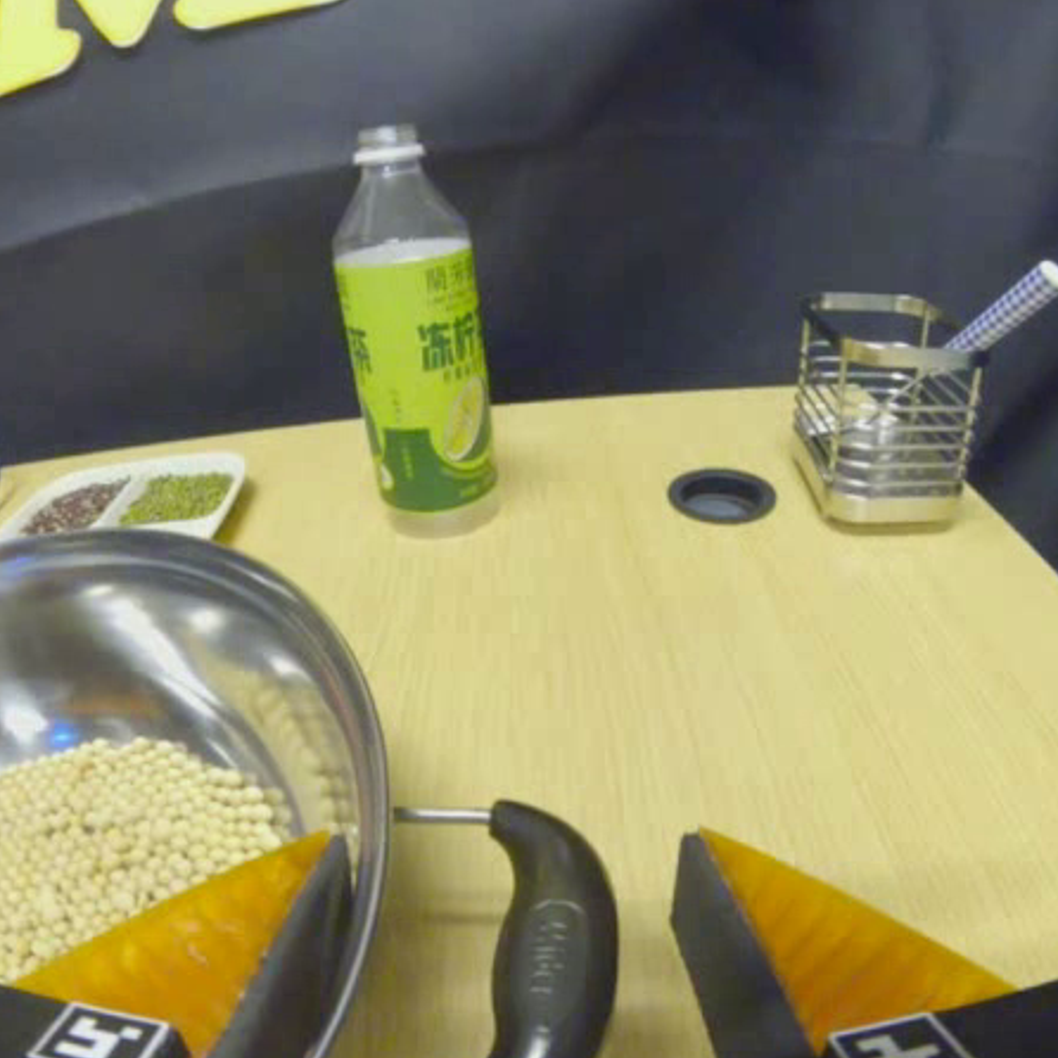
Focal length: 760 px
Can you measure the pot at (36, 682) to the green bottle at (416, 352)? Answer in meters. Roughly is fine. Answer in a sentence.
It comes to 0.22 m.
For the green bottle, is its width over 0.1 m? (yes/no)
no
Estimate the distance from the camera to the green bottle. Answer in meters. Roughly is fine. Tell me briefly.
Depth: 0.32 m.
